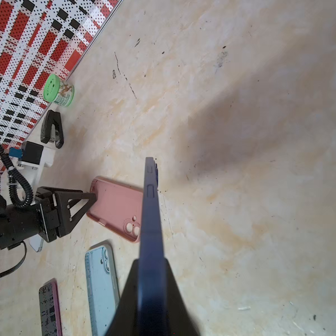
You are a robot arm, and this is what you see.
| measured depth of the spot at 76,72 | 49.1 cm. |
| the spot at 251,263 depth from viewpoint | 20.9 cm. |
| measured depth of the dark phone at 151,204 | 8.9 cm. |
| Euclidean distance the spot at 87,91 to the dark phone at 151,204 | 44.6 cm. |
